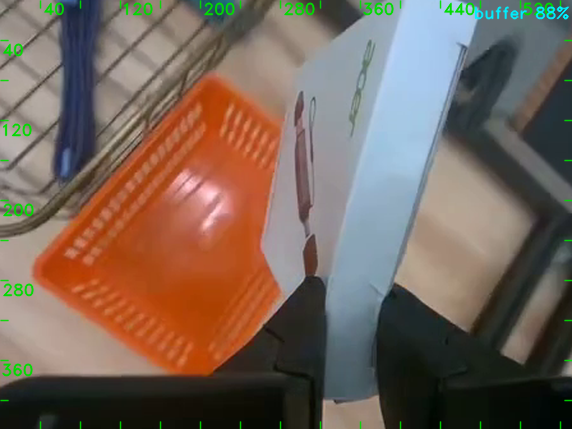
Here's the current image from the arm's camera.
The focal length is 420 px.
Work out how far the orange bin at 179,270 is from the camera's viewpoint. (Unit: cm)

Around 28.5 cm.

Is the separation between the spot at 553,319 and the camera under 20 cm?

no

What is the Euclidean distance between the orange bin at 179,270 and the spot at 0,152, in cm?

I get 13.9 cm.

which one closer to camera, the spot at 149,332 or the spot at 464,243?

The closer one is the spot at 149,332.

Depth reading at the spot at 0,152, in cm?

Roughly 27.9 cm from the viewpoint.

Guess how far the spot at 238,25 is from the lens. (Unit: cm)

The depth is 32.5 cm.

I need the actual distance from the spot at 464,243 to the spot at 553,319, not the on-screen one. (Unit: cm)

Around 9.8 cm, point to point.

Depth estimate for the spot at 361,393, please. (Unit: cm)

9.1 cm or so.

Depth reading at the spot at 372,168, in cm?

Estimated at 8.4 cm.

